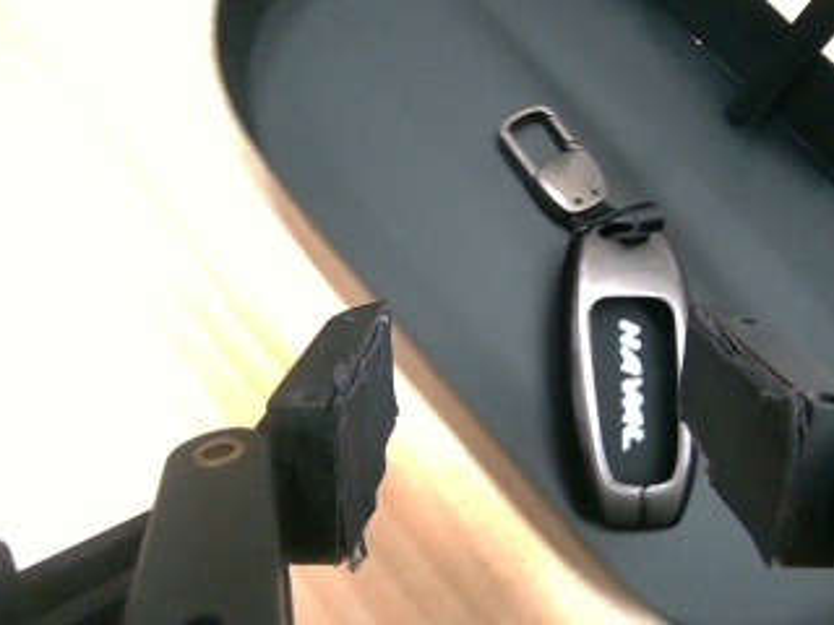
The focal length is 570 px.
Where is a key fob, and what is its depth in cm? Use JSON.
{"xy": [629, 305], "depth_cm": 17.0}
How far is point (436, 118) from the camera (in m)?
0.20
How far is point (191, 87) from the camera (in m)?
0.19
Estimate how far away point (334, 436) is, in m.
0.07
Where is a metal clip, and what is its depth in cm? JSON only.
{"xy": [569, 180], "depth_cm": 18.8}
